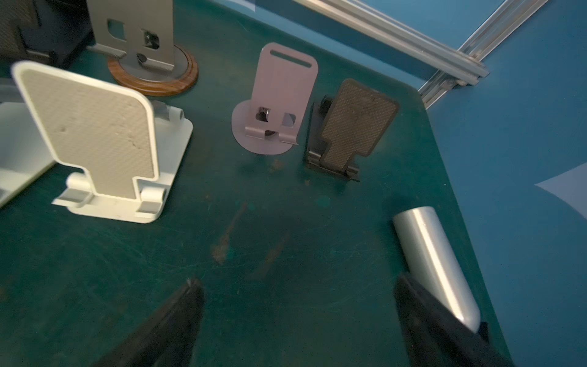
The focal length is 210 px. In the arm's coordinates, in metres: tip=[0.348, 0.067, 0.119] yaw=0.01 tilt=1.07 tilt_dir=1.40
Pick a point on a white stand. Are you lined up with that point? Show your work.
White stand: pixel (105, 140)
Going straight down, the gripper lands at: (254, 298)
Offset right in the picture: about -0.117 m
Offset up in the picture: about 0.079 m
Picture right, in the arm's axes = (cos(yaw), sin(yaw)) = (cos(0.01), sin(0.01)) = (1.000, 0.010)
Picture up, in the arm's axes = (-sin(yaw), cos(yaw)) = (-0.010, 1.000)
Move = offset right * picture right + offset up * picture up = -0.117 * (1.000, 0.010) + 0.079 * (-0.010, 1.000) = (-0.118, 0.078) m
New position = tip + move = (0.348, 0.067) + (-0.118, 0.078) = (0.230, 0.145) m
Length of the move = sqrt((-0.118)^2 + 0.078^2) = 0.141 m
Lined up (within 0.02 m)? 0.141 >= 0.02, so no
